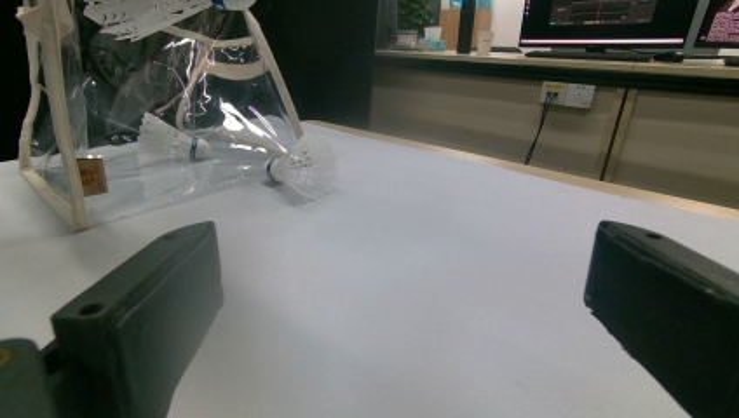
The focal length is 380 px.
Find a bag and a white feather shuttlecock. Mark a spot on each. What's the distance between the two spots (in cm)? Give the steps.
Bag: pixel (162, 115), depth ≈ 37.4 cm
White feather shuttlecock: pixel (168, 143), depth ≈ 37.9 cm
Gap across the image ≈ 2.7 cm
Depth gap = 37.9 - 37.4 = 0.5 cm
Total distance = sqrt(gap across the image^2 + depth gap^2) = sqrt(2.7^2 + 0.5^2) = 2.7 cm
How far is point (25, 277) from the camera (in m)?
0.249
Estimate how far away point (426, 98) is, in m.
1.678
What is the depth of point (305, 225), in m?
0.325
